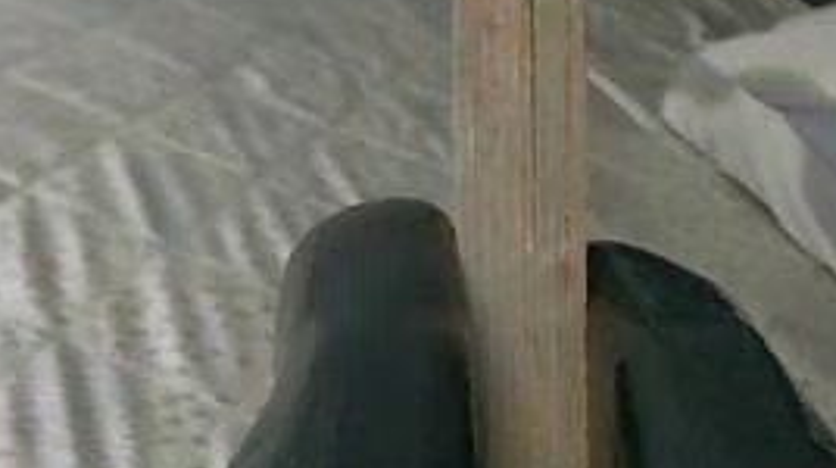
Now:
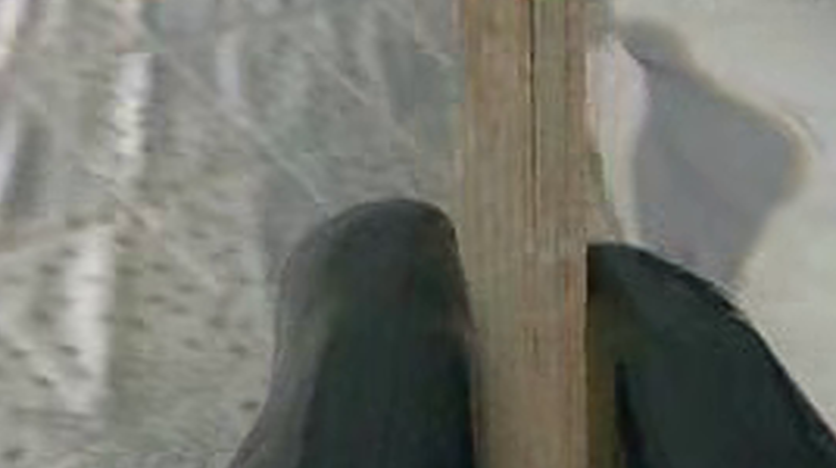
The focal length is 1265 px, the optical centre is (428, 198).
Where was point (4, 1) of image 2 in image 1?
[275, 250]
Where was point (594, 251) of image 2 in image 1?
on the gripper
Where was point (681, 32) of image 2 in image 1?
[800, 70]
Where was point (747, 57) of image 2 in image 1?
out of view
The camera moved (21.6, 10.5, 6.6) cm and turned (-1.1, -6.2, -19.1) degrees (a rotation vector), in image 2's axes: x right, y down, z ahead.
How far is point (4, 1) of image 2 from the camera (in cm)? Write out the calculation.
In image 1: (275, 250)
Lens distortion: small
Corrected for the turn = (275, 250) rotated by (1.1, 6.2, 19.1) degrees = (406, 196)
Parallax in x = 406 - 4 = 402 px
Pixels from centre = 406 - 428 = -22 px
Depth = (focal length · move right - pixels from centre · move ahead) / parallax = (1265 · 21.6 - (-22) · 6.6) / 402 = (27324 - (-145.2)) / 402 = 27469.2 / 402 = 68.3 cm
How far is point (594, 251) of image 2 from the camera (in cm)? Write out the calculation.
In image 1: it moves with the camera, so can't triangulate
Depth by eye ≈ 8.8 cm
